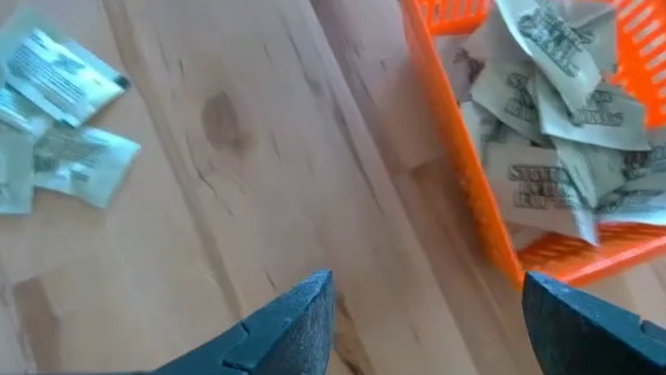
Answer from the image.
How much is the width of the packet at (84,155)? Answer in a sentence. It measures about 41 millimeters.
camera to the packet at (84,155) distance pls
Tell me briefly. Approximately 189 millimeters.
